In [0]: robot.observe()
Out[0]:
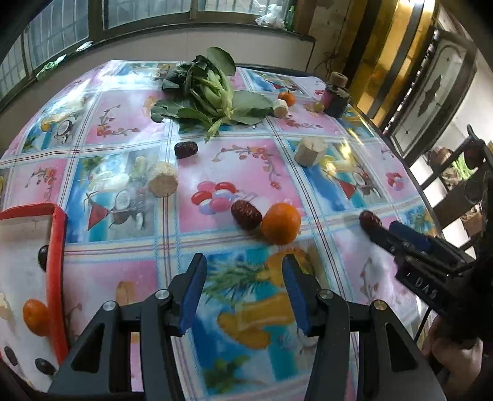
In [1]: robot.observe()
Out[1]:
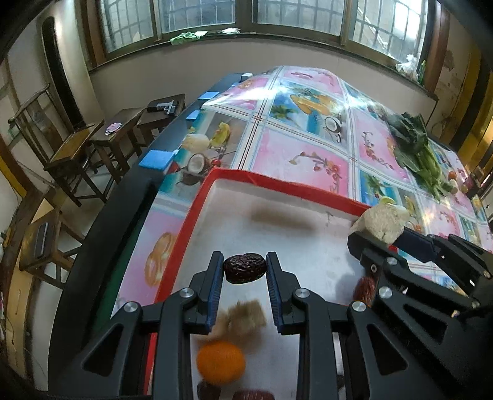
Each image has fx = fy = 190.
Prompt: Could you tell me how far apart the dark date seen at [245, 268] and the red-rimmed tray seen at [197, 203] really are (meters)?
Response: Around 0.073m, point to point.

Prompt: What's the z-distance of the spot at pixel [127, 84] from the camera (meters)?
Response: About 1.000m.

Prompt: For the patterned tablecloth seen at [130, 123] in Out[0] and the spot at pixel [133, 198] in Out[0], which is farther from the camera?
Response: The patterned tablecloth seen at [130, 123] in Out[0] is the more distant one.

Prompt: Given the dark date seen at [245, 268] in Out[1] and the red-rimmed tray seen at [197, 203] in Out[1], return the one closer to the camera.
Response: Closer: the dark date

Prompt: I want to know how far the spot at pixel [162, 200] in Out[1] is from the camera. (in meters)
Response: That's 0.180m.

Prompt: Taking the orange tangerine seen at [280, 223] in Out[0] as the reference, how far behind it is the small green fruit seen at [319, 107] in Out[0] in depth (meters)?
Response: That's about 0.161m.

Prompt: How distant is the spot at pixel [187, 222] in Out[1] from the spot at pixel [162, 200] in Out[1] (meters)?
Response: That's roughly 0.058m.

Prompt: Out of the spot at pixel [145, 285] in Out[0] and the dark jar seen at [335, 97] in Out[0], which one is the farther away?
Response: Farther: the dark jar seen at [335, 97] in Out[0]

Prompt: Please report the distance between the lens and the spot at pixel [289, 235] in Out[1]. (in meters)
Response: About 0.168m from the camera.

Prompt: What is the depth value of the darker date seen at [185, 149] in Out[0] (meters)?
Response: Approximately 0.189m.

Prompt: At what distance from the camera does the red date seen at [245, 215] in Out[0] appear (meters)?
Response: Looks like 0.157m.

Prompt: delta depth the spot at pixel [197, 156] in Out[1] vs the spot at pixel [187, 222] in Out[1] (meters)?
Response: 0.058m, approximately.

